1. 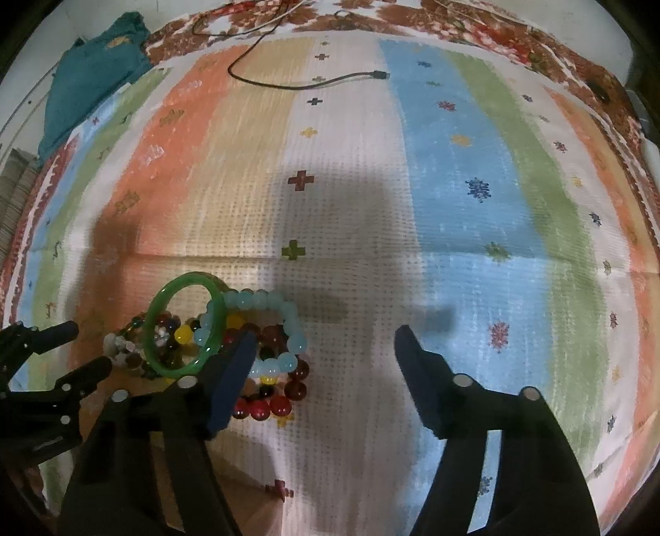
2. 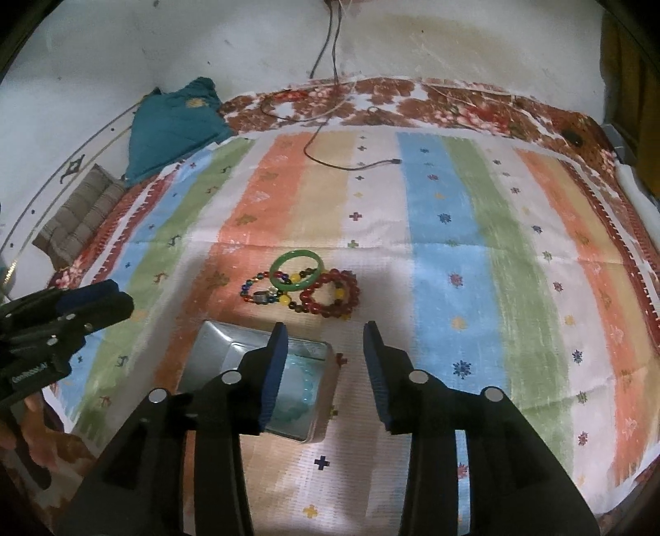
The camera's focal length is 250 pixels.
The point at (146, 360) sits 27.8cm from the camera.
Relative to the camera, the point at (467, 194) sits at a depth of 39.9cm.
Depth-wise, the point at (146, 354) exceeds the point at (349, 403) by 4.8cm.
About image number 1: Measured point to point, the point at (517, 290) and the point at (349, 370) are 13.3cm apart.
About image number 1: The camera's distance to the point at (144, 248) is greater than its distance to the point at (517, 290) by 3.1cm.
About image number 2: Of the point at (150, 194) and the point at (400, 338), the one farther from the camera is the point at (150, 194).
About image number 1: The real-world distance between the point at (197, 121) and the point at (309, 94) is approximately 13.3cm.
